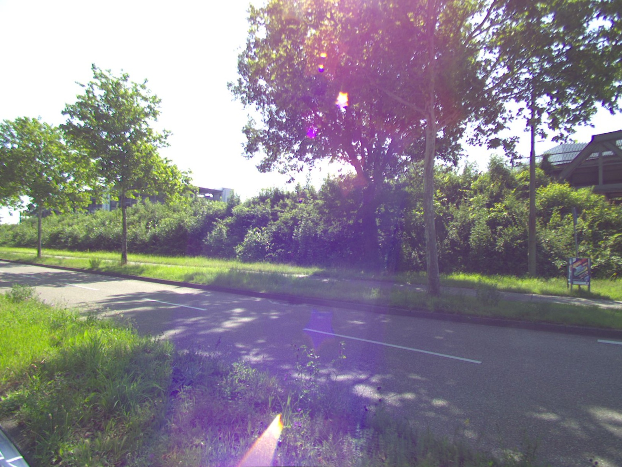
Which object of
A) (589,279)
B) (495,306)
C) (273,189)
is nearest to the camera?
(495,306)

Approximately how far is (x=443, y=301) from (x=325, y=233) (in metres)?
18.1

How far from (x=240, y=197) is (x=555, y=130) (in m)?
31.7

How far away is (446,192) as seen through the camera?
84.4ft

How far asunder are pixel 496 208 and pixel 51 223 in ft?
255

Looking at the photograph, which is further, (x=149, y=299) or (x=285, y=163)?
(x=285, y=163)

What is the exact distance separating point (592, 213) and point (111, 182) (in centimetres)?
2627

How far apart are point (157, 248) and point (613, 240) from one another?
3620cm

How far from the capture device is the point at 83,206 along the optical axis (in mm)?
33420

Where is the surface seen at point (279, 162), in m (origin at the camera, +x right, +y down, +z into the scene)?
(-2.09, -4.55, 25.52)

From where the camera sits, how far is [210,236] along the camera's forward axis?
118 ft

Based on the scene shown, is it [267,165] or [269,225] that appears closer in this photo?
[267,165]

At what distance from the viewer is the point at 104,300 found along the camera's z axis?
409 inches

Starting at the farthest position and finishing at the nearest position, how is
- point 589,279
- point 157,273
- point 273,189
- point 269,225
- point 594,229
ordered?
point 273,189 > point 269,225 > point 594,229 > point 157,273 > point 589,279

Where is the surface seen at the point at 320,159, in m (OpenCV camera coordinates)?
(0.42, -3.45, 18.66)

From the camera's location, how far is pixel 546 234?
1823cm

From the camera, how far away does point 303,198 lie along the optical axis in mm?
36229

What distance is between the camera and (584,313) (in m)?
8.78

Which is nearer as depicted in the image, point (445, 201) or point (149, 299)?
point (149, 299)

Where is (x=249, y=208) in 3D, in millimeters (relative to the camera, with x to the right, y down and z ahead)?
(-5855, -2283, 36299)

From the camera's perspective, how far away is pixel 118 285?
1515 cm

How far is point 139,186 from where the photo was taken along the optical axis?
66.7 ft

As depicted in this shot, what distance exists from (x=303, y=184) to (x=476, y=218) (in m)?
18.3
